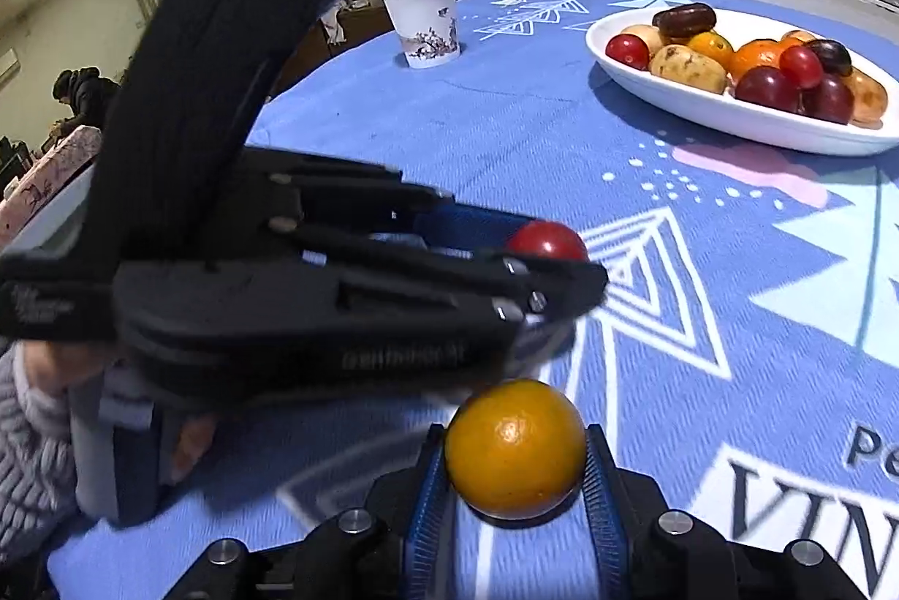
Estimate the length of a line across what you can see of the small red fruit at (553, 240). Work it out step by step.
Actual size ≈ 2.7 cm
Endpoints: (514, 233), (585, 246)
Size in the image = √((585 - 514)² + (246 - 233)²) = 72 px
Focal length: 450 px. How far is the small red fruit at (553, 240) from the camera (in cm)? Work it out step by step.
Depth = focal length × actual size / size in the image = 450 × 2.7 / 72 = 16.9 cm
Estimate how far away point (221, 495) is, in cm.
13.3
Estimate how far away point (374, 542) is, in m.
0.075
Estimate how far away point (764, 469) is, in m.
0.120
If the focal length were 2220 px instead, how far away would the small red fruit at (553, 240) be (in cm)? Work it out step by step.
Depth = focal length × actual size / size in the image = 2220 × 2.7 / 72 = 83.2 cm
